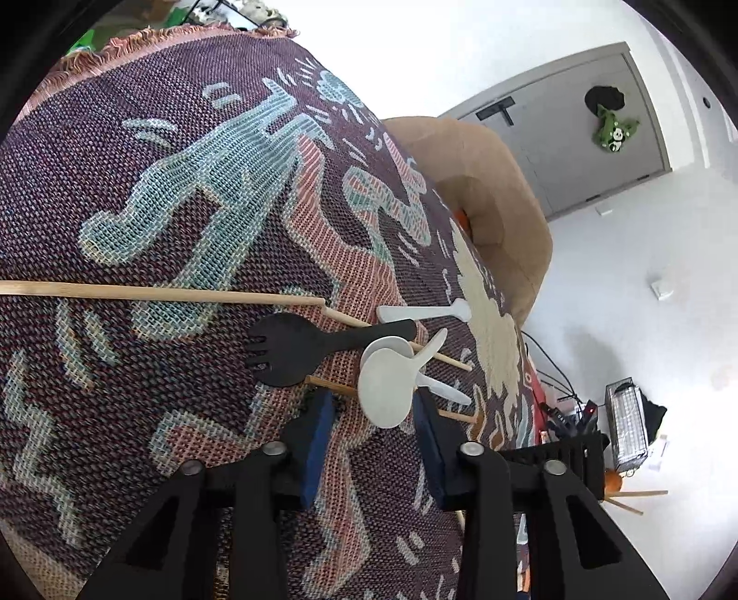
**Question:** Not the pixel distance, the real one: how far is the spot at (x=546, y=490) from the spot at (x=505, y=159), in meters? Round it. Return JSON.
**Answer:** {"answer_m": 0.71}

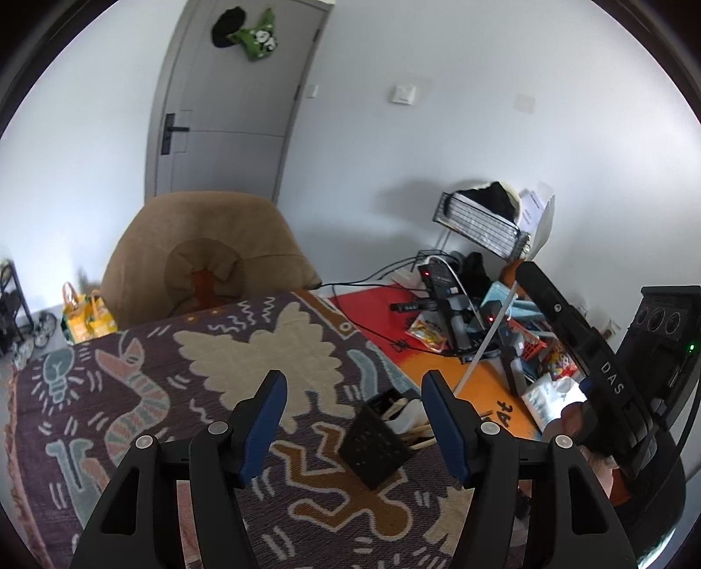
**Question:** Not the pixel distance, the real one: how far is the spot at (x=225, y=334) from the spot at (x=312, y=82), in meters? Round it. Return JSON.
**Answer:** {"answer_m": 1.55}

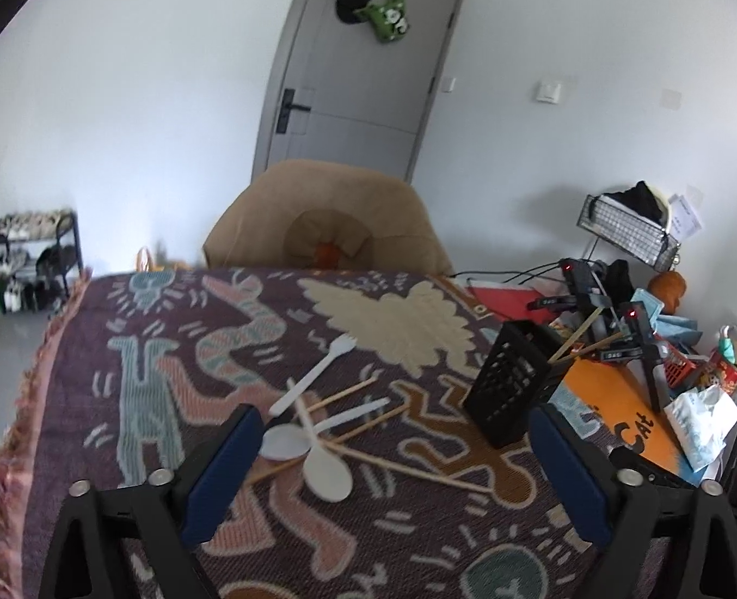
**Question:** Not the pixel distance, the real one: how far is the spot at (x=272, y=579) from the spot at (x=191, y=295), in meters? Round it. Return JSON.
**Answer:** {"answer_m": 0.39}

